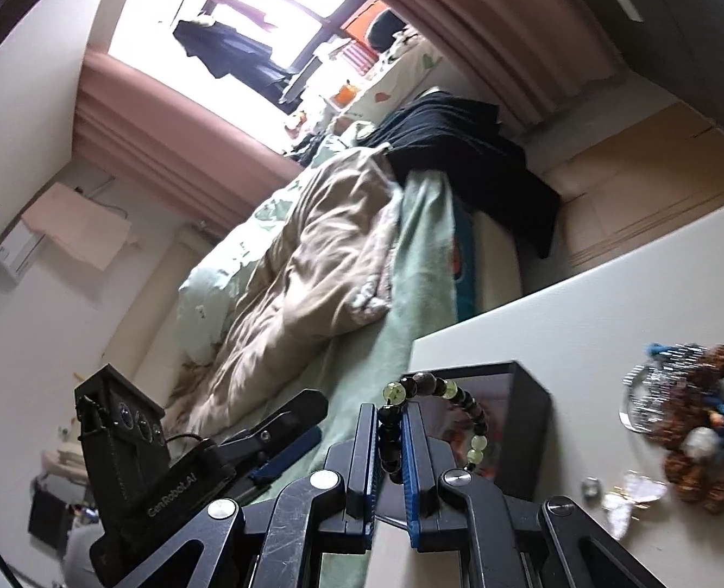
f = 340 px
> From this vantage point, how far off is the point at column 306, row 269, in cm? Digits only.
64.5
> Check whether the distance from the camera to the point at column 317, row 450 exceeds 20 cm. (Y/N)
Y.
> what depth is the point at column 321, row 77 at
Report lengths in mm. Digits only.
1572
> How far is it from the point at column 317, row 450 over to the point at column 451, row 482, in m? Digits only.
0.368
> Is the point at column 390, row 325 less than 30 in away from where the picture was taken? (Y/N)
Y.
